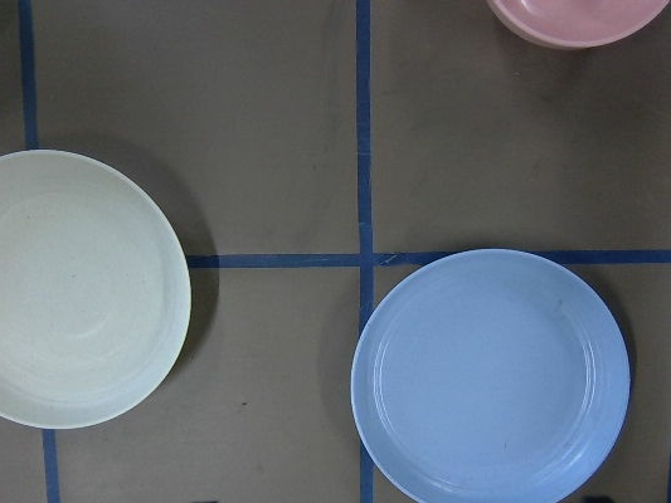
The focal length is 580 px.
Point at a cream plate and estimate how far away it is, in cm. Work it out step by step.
Position in the image: (64, 287)
Edges: (69, 152), (69, 429)
Size in the image = 429 - 152 = 277 px
Physical size ≈ 20.2 cm
Depth = focal length × physical size / size in the image = 580 × 20.2 / 277 = 42.3 cm
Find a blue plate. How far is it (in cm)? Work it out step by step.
Position in the image: (491, 381)
Edges: (351, 384), (630, 384)
Size in the image = 630 - 351 = 279 px
Physical size ≈ 20.3 cm
Depth = focal length × physical size / size in the image = 580 × 20.3 / 279 = 42.2 cm
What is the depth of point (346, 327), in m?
0.45
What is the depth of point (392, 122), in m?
0.43
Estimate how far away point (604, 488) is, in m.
0.46
